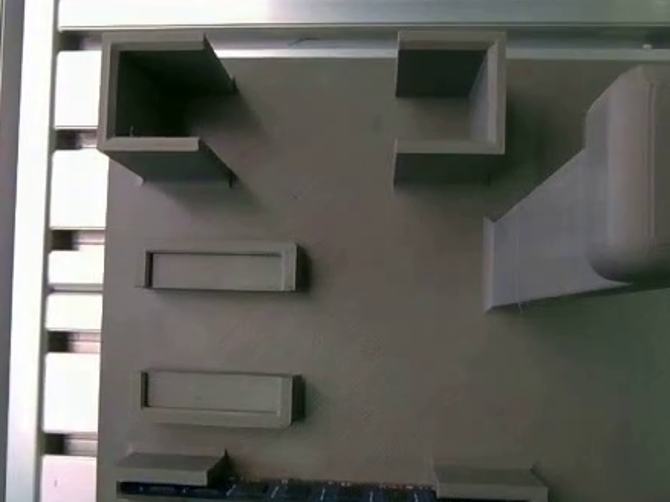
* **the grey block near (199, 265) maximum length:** 5 cm
